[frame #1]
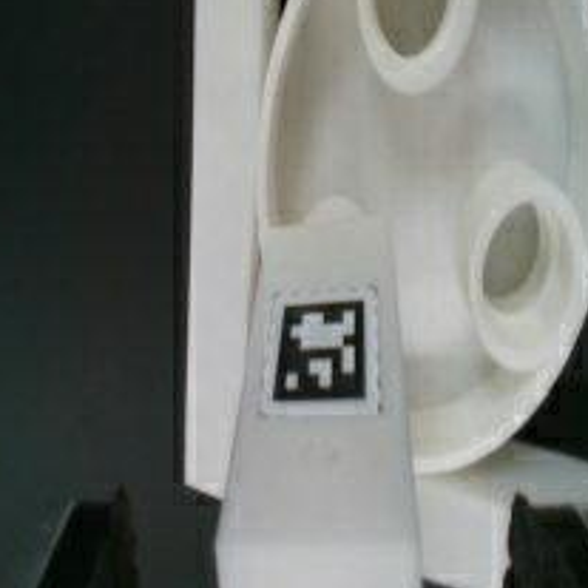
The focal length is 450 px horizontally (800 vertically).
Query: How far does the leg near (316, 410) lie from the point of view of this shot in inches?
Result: 3.7
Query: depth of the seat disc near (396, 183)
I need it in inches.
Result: 6.1
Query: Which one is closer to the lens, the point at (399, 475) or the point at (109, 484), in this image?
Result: point at (399, 475)
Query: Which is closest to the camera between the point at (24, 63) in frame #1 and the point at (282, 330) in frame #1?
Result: point at (282, 330) in frame #1
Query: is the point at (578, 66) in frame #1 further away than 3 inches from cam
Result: Yes
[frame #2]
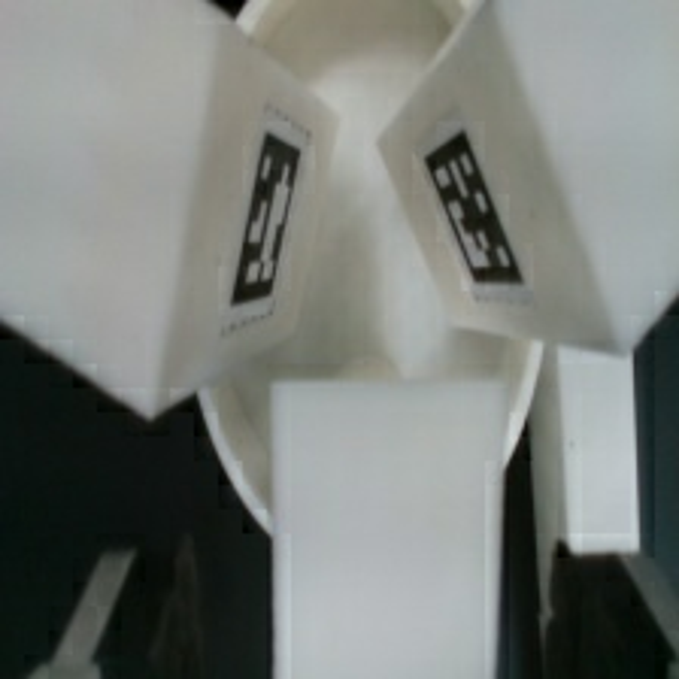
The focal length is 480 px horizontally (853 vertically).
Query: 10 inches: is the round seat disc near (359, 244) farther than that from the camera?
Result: No
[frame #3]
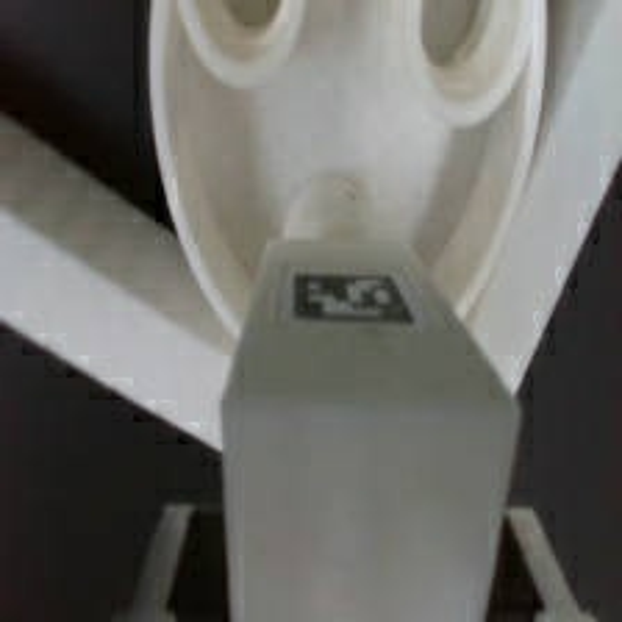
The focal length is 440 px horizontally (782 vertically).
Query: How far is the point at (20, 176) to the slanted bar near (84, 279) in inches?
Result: 1.1
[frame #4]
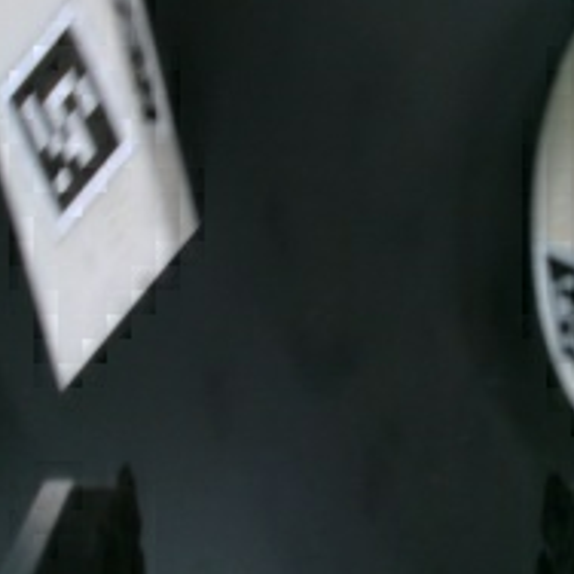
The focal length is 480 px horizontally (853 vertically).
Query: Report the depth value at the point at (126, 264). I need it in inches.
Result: 4.9
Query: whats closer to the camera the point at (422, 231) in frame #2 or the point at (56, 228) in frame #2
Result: point at (56, 228) in frame #2
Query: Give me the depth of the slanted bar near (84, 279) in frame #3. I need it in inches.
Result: 5.0
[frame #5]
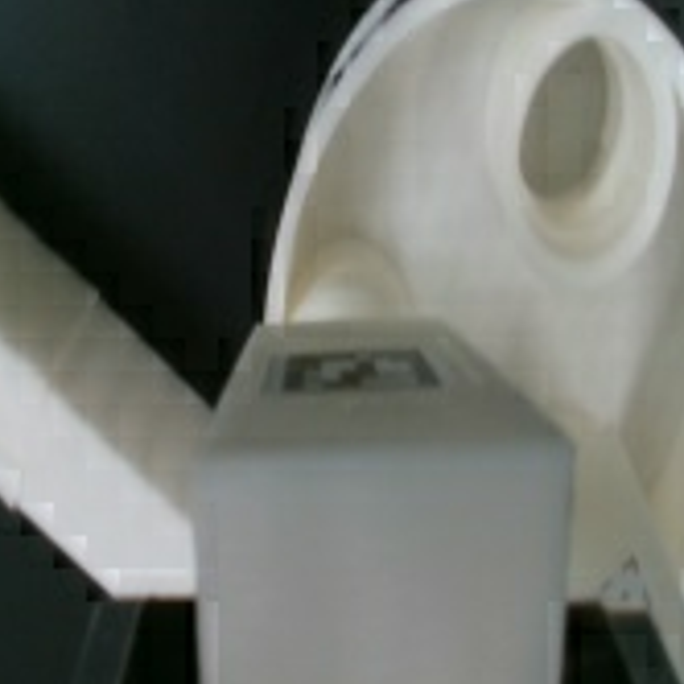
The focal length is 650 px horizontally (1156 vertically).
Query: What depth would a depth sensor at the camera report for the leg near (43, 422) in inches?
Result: 5.7
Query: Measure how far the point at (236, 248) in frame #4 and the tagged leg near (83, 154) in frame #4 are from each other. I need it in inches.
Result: 2.1
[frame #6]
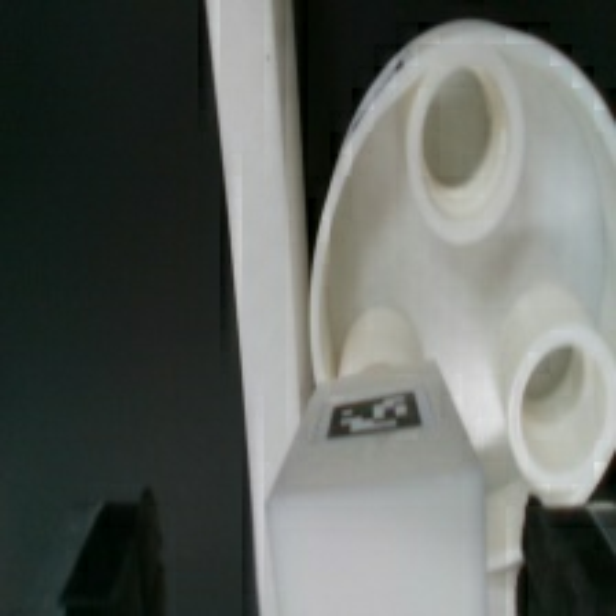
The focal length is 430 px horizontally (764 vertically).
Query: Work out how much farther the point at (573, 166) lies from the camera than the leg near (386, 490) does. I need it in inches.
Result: 2.7
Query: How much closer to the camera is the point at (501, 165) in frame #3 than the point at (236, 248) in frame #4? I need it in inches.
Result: 1.3
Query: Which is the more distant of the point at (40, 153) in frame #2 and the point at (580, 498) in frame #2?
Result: point at (580, 498) in frame #2
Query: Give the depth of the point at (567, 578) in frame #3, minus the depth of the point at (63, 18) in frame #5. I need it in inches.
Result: 1.9
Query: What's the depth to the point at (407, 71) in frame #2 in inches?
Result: 5.7
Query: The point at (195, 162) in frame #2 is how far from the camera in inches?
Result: 2.7
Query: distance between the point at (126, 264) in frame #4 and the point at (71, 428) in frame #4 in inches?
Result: 2.3
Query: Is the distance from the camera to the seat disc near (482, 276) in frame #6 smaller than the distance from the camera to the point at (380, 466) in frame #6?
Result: No
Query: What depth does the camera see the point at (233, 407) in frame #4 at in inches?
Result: 6.5
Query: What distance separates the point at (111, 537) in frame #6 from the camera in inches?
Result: 2.9
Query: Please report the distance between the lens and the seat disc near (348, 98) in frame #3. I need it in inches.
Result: 5.4
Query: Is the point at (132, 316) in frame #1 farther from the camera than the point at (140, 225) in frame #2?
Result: Yes
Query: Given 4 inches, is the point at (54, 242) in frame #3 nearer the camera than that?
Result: No
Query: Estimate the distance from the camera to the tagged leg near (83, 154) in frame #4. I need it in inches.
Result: 4.8
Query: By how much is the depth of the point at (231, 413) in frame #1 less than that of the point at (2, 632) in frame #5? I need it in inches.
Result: 1.6
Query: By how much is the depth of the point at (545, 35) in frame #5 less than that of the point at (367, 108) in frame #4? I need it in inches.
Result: 1.0
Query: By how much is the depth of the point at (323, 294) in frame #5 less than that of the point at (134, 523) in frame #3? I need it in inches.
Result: 1.7
